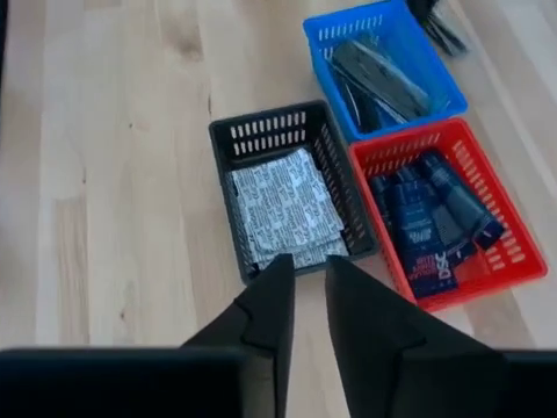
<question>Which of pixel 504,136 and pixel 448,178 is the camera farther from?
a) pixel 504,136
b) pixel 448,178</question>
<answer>a) pixel 504,136</answer>
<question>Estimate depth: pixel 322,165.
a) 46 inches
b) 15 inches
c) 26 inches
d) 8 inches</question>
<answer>b) 15 inches</answer>
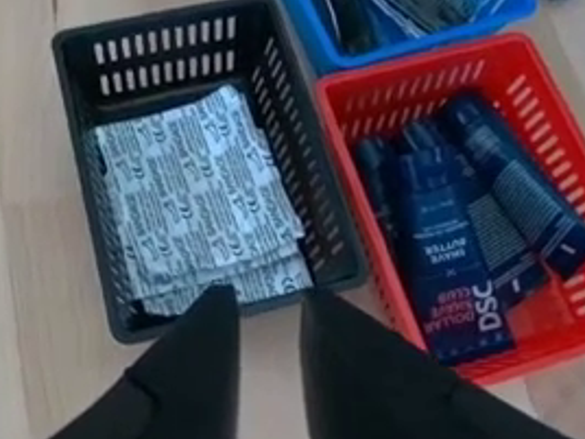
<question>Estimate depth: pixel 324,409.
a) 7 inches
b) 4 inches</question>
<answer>b) 4 inches</answer>
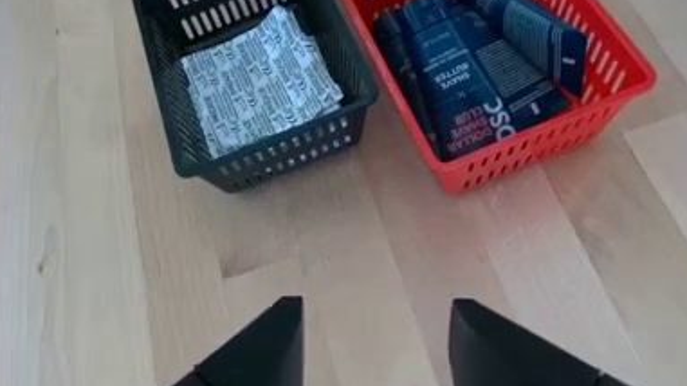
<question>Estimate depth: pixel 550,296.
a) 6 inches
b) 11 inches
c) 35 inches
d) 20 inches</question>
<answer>b) 11 inches</answer>
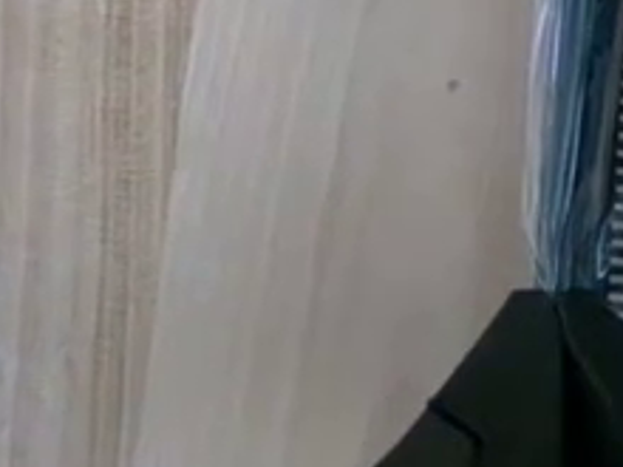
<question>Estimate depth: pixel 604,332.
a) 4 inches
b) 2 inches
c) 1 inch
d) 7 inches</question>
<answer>a) 4 inches</answer>
